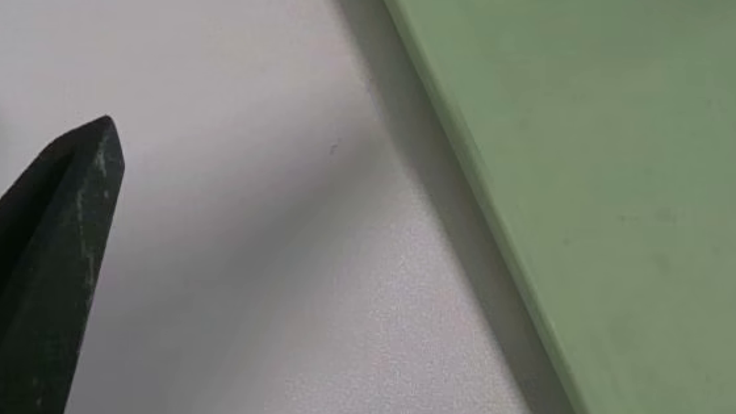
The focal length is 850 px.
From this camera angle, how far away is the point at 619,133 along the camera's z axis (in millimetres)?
192

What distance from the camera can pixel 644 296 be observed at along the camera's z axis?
7.61 inches

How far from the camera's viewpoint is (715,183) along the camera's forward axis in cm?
19.8

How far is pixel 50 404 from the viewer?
0.312ft

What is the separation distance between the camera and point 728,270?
19.9 centimetres

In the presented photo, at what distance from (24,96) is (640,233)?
0.135 m

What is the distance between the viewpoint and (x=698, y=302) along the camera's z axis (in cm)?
19.7

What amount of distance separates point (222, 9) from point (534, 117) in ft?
0.232

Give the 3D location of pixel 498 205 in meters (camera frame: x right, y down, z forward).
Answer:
(0.028, 0.000, 0.179)

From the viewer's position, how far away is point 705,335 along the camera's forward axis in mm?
197

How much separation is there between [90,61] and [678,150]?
0.131m

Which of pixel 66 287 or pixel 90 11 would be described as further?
pixel 90 11

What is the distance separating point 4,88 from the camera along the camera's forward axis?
162 millimetres

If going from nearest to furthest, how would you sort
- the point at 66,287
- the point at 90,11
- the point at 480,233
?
the point at 66,287 < the point at 90,11 < the point at 480,233

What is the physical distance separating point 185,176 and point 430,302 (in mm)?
58

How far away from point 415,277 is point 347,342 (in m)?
0.020

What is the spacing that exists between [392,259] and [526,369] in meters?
0.040

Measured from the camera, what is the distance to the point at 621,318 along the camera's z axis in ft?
0.629

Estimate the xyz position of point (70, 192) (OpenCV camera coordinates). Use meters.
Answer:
(-0.036, -0.002, 0.101)

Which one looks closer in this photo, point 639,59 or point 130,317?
point 130,317

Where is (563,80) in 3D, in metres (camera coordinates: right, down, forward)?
(0.044, -0.028, 0.188)

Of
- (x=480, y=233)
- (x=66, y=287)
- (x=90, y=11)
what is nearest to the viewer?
(x=66, y=287)

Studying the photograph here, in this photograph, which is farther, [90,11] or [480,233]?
[480,233]
